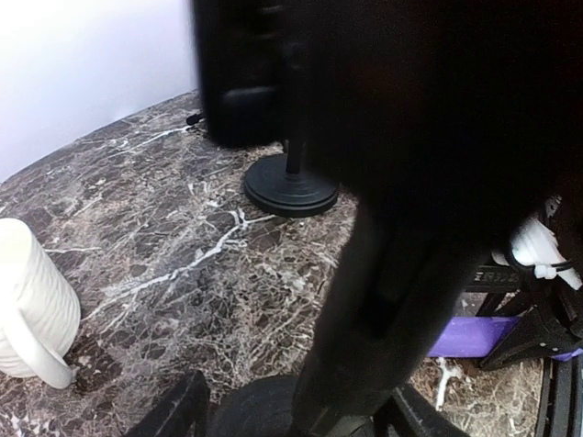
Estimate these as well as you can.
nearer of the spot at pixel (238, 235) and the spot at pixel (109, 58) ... spot at pixel (238, 235)
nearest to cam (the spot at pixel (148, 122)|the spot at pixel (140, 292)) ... spot at pixel (140, 292)
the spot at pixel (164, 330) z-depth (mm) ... 218
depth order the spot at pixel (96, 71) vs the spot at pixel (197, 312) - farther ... spot at pixel (96, 71)
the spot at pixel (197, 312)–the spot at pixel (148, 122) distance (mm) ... 396
